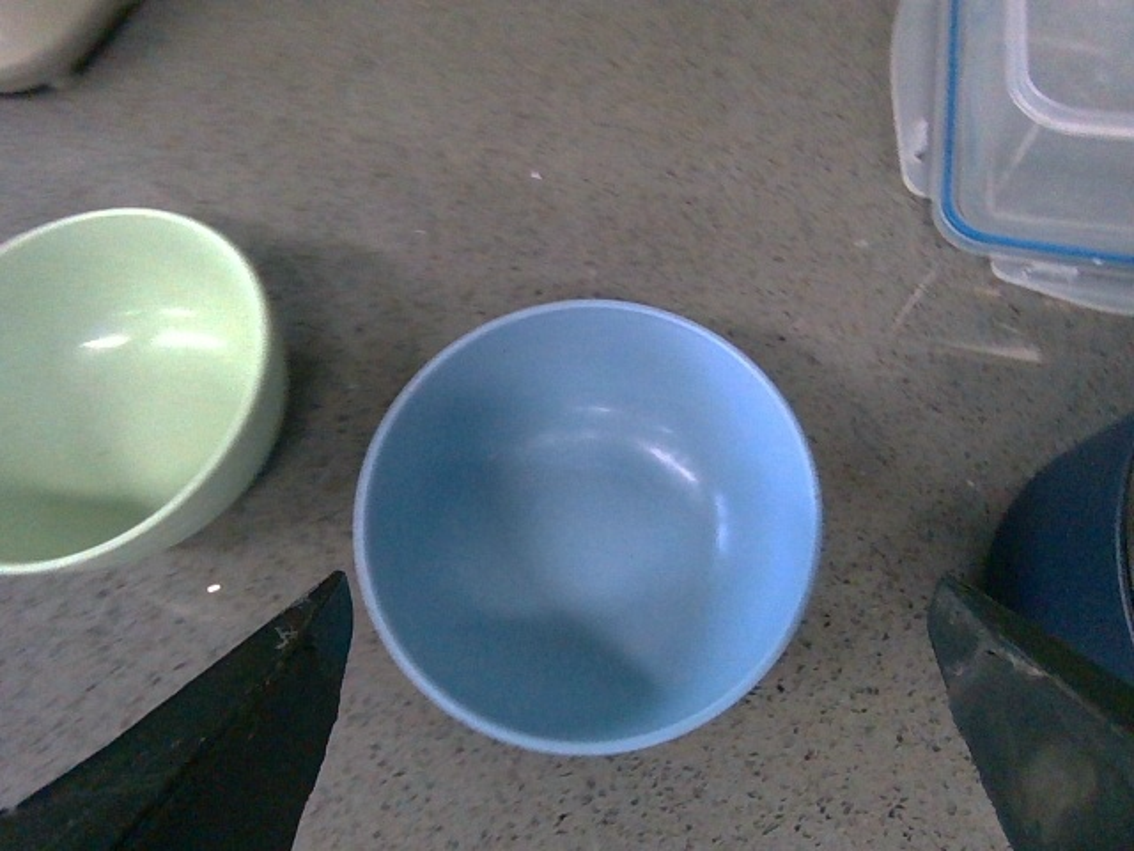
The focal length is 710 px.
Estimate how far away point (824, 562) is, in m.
0.246
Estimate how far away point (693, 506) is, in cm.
25.1
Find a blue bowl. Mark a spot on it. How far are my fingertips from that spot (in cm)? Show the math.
Where the fingertips would meet: at (623, 592), depth ≈ 10.0 cm
Blue bowl: at (589, 500), depth ≈ 25.7 cm
Ahead = object depth - fingertip depth = 25.7 - 10.0 = 15.7 cm
Right of the fingertips ≈ 0.0 cm
Down from the fingertips ≈ 0.2 cm
Total distance = sqrt(ahead^2 + right^2 + down^2) = sqrt(15.7^2 + 0.0^2 + 0.2^2) = 15.7 cm
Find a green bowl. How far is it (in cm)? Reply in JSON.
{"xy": [144, 380], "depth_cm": 28.9}
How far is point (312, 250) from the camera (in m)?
0.315
